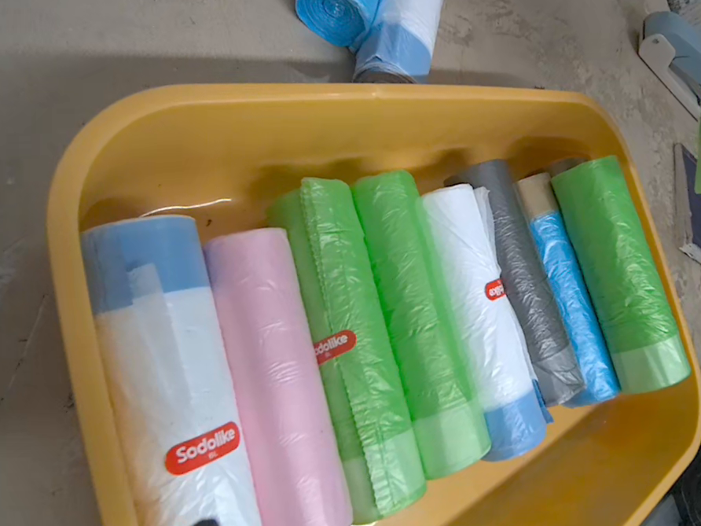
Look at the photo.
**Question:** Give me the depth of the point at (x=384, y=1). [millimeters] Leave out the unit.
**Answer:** 325

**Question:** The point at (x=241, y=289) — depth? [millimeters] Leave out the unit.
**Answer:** 243

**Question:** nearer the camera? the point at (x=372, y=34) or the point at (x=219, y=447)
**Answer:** point at (x=219, y=447)

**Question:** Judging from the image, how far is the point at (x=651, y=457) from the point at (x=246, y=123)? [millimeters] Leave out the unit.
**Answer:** 302

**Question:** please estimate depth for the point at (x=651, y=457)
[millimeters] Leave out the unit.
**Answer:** 310

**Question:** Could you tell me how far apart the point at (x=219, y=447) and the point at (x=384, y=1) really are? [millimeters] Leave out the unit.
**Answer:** 250

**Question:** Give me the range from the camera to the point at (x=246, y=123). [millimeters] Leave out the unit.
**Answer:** 237

